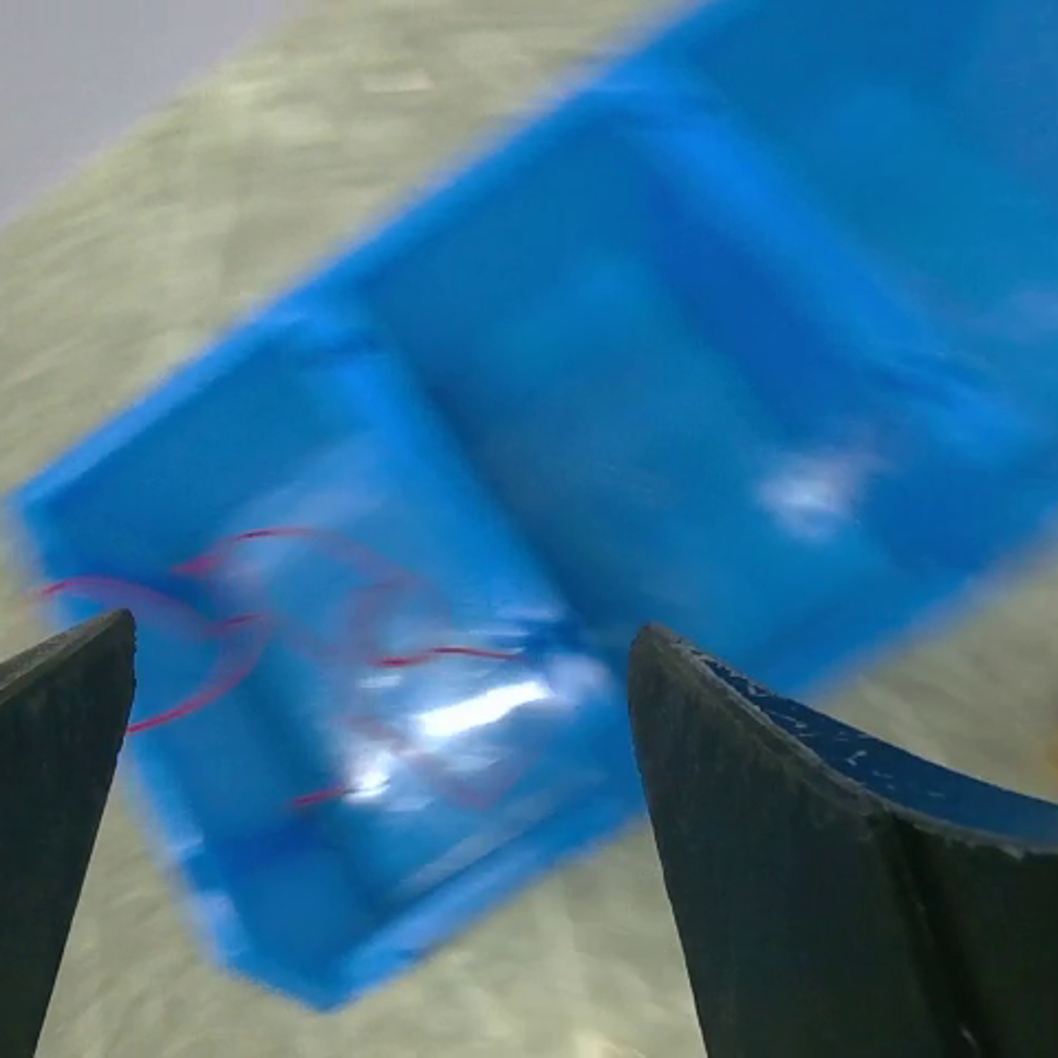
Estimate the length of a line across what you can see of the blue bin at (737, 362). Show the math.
Real size ≈ 23.6 cm
Opposite edges: (459, 175), (811, 687)
Size in the image = √((811 - 459)² + (687 - 175)²) = 621 px
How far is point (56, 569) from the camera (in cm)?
34.2
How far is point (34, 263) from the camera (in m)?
0.523
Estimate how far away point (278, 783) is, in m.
0.392
